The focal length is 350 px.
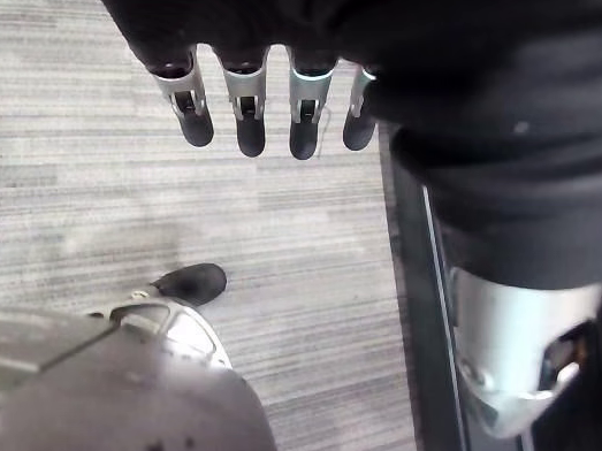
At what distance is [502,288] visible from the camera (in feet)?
0.255

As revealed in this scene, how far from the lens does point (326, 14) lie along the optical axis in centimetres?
6.3

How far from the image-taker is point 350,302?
0.656 metres

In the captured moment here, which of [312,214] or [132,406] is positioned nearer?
[132,406]

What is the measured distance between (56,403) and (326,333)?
21.80 inches

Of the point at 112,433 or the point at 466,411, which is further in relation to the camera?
the point at 466,411

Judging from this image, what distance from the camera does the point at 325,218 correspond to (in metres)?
0.652

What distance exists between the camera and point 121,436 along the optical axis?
0.383 feet

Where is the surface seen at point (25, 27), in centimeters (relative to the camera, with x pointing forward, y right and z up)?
(52.9, -41.9, 30.2)

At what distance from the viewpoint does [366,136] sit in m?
0.168

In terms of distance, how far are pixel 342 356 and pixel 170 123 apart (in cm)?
50.6

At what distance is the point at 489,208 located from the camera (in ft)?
0.220

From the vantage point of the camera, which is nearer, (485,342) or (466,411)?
(485,342)

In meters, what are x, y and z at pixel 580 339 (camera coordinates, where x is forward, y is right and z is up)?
(0.080, 0.062, -0.026)

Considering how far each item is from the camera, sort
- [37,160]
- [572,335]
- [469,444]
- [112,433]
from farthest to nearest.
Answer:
[469,444]
[37,160]
[112,433]
[572,335]

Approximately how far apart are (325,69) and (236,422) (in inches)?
6.08

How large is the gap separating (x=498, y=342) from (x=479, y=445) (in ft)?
2.091

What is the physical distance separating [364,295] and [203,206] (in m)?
0.337

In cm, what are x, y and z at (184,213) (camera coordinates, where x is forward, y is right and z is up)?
(57.7, -19.2, 2.0)

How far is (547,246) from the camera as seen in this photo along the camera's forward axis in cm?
6.7

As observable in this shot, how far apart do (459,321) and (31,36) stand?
0.704 metres

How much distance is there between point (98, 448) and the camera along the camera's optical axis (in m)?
0.110

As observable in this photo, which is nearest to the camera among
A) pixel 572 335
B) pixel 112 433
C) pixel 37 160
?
pixel 572 335
